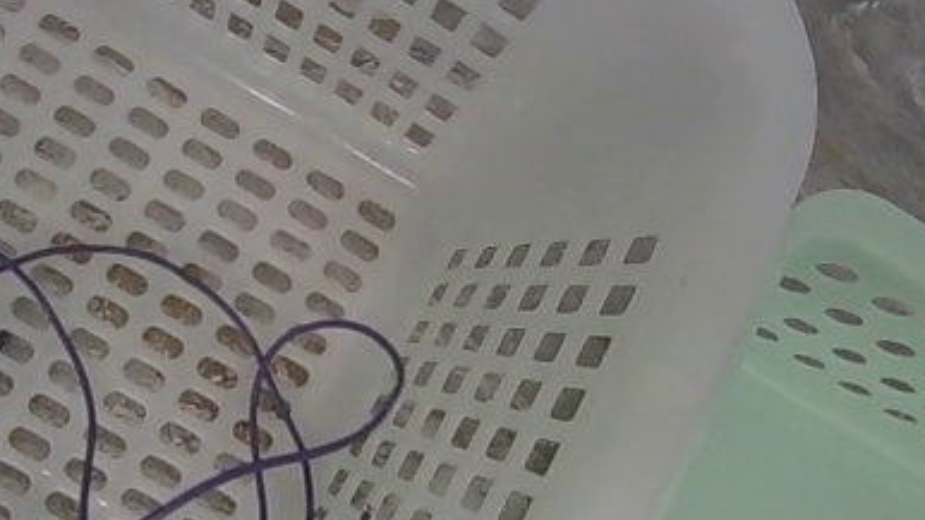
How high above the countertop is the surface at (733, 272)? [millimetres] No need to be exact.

104

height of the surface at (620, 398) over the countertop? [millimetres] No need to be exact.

100

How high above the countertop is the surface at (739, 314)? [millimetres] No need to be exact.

104

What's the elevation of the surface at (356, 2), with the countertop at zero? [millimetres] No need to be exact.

47

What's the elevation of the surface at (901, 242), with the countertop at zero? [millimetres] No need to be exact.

81

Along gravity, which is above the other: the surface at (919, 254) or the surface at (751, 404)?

surface at (919, 254)

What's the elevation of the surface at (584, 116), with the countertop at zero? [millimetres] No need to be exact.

71

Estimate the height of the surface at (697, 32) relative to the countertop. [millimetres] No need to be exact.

99

